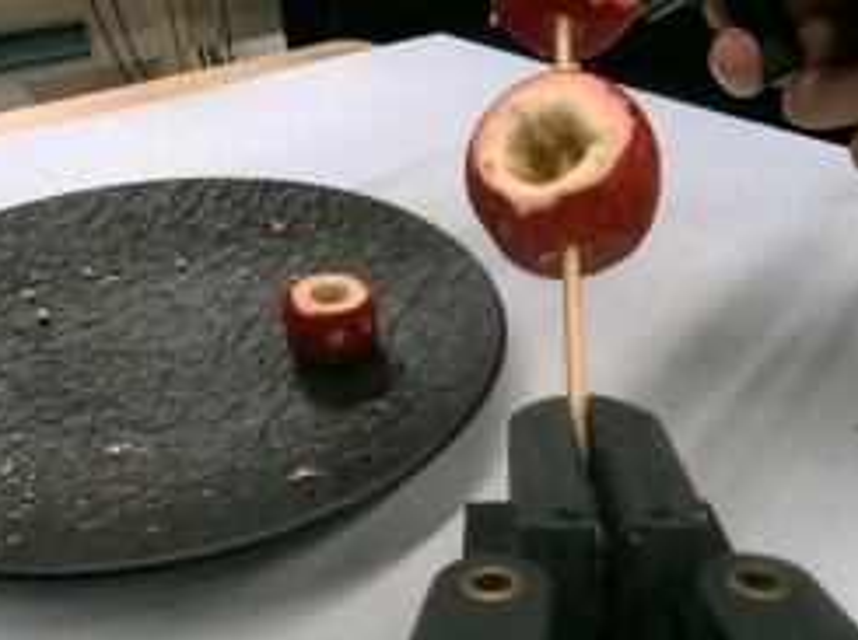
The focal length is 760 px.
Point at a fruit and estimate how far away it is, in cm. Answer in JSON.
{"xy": [562, 152], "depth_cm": 11.0}
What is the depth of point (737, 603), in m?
0.068
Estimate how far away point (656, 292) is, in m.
0.315
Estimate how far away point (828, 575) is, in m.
0.202
